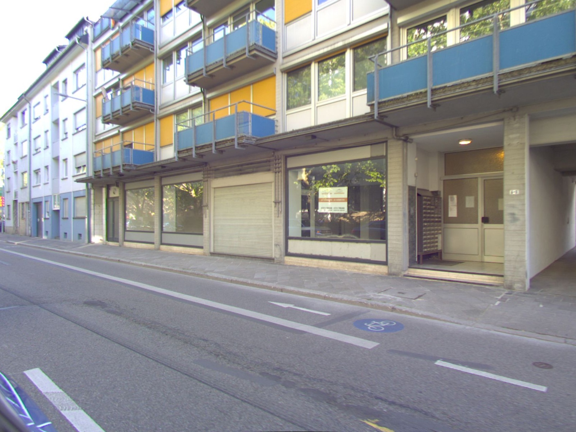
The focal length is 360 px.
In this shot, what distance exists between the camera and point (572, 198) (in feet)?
49.3

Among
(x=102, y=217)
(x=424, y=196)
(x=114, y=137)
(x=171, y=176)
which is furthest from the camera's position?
(x=102, y=217)

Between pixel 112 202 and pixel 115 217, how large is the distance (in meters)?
0.84

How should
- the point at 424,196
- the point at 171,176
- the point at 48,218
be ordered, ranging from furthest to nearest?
the point at 48,218
the point at 171,176
the point at 424,196

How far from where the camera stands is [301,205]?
11838 mm

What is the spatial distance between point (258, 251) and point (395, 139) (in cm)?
586

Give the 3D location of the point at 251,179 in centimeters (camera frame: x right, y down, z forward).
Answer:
(-124, -123, 1244)

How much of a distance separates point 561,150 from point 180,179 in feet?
45.4

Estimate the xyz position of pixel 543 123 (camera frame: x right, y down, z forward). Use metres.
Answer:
(5.13, -1.79, 7.02)

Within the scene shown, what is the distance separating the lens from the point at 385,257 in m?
8.94

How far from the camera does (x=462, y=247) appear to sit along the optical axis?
9914mm

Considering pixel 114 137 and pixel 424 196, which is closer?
pixel 424 196

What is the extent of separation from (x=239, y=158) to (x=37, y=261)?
9.51m

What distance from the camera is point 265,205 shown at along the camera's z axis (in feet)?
39.2

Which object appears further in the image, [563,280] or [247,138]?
[247,138]

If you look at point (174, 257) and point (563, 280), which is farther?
point (174, 257)

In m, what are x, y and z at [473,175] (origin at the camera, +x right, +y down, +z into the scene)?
(5.08, -1.09, 9.69)

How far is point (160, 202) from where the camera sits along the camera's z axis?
55.2ft

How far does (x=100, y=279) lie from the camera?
32.2ft

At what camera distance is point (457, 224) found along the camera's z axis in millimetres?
10006

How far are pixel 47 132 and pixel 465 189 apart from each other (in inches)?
1253

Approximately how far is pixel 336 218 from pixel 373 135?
11.3 m

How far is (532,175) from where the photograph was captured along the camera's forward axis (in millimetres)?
6967
